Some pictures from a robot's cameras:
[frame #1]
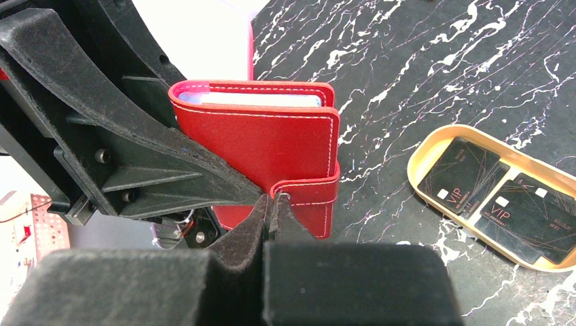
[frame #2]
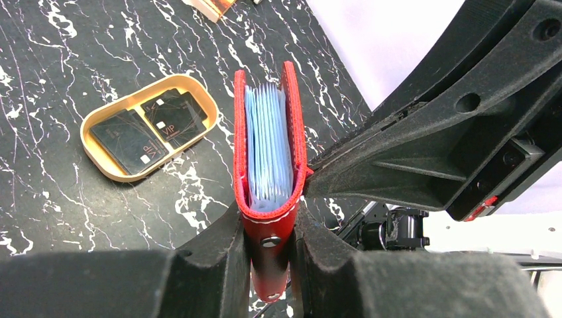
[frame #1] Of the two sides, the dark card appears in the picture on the right.
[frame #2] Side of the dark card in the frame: left.
